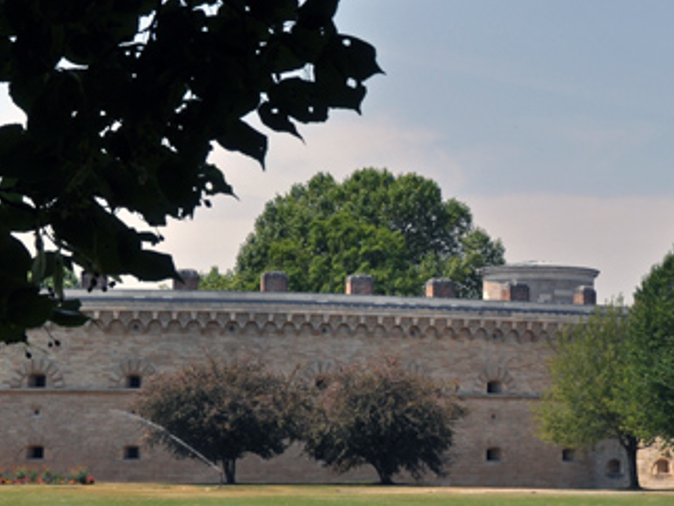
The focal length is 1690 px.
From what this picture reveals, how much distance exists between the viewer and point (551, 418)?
2740 inches

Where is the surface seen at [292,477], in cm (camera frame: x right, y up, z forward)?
(-176, -912, 6913)

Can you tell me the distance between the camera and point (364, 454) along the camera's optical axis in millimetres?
65953

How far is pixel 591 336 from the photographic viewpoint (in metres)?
68.1

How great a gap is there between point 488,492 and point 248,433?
467 inches

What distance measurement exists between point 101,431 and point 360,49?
218 ft

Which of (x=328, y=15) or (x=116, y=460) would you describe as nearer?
(x=328, y=15)

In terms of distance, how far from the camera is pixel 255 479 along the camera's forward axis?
6898cm

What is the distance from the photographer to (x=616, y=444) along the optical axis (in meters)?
75.1

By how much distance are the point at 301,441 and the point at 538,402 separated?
1163 centimetres

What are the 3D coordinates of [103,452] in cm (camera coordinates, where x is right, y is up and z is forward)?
(-940, -811, 7001)

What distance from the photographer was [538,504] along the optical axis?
43.7m

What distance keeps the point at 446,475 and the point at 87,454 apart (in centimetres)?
1467

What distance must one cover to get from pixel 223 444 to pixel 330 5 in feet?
202

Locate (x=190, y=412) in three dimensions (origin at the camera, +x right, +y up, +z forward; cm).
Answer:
(-555, -608, 6528)

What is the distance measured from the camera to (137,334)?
71.3m

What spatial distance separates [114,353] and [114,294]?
3741mm

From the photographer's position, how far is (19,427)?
2770 inches

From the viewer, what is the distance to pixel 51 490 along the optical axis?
5524 cm
